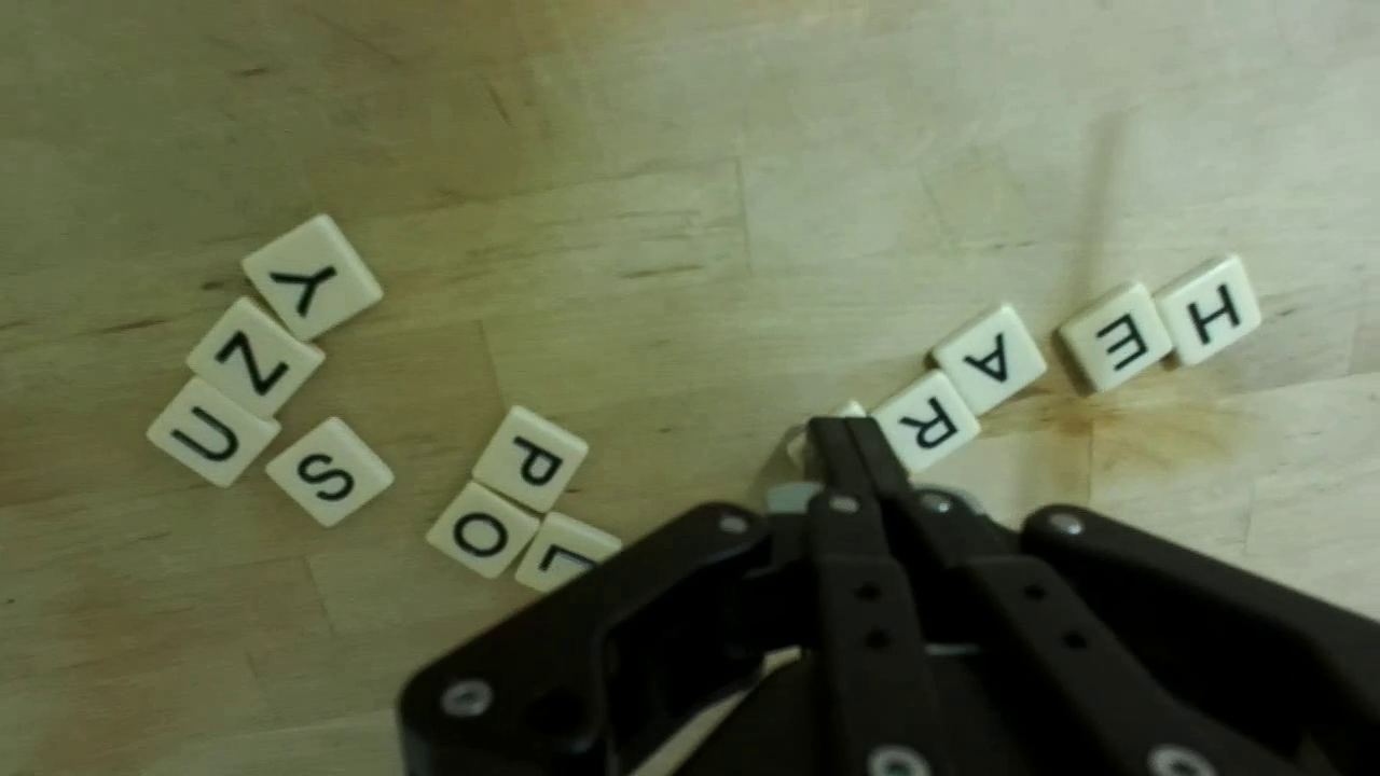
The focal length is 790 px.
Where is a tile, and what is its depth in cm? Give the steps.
Position in the image: (328, 470)
Endpoints: (299, 441), (363, 505)
Size in pixels = sqrt((363 - 299)^2 + (505 - 441)^2) = 91 px
Physical size ≈ 1.9 cm
Depth = focal length * physical size / size in pixels = 790 * 1.9 / 91 = 16.5 cm
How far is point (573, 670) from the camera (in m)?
0.090
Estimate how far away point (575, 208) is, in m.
0.154
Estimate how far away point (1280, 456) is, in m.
0.191
